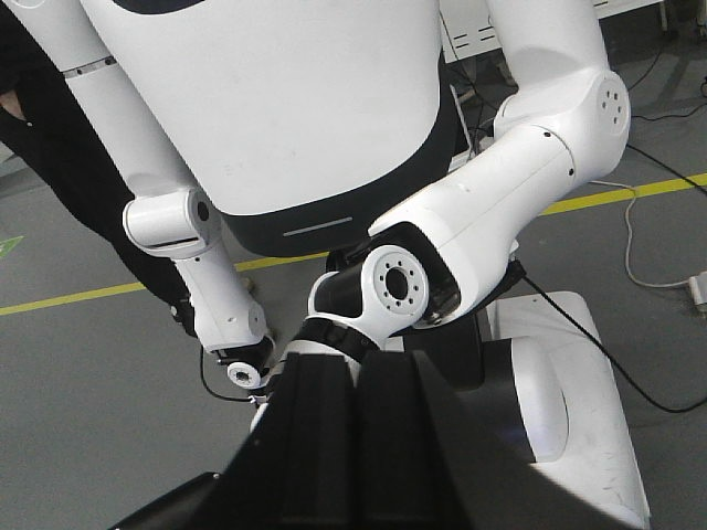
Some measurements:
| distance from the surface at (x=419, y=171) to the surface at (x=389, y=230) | 14.2 centimeters |
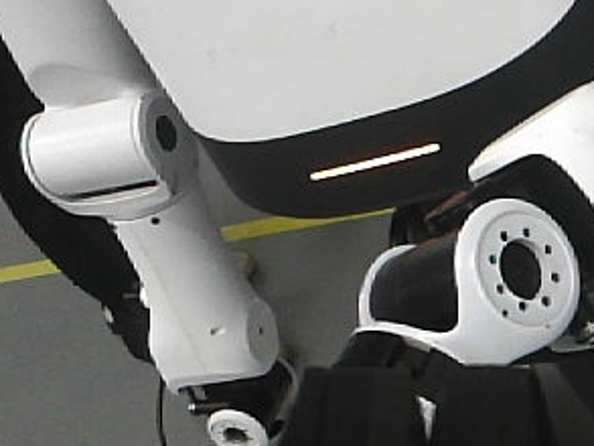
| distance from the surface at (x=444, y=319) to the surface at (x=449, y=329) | 0.4 centimeters |
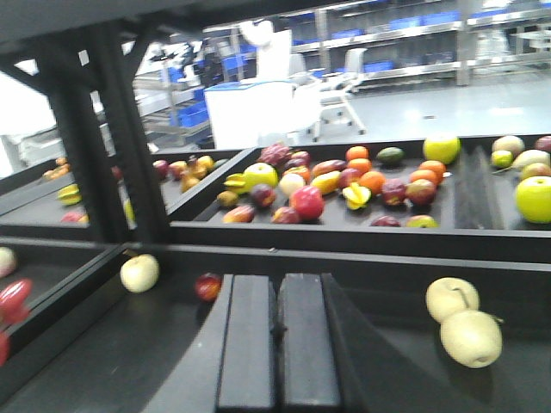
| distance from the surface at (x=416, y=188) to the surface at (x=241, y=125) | 234.8 centimeters |
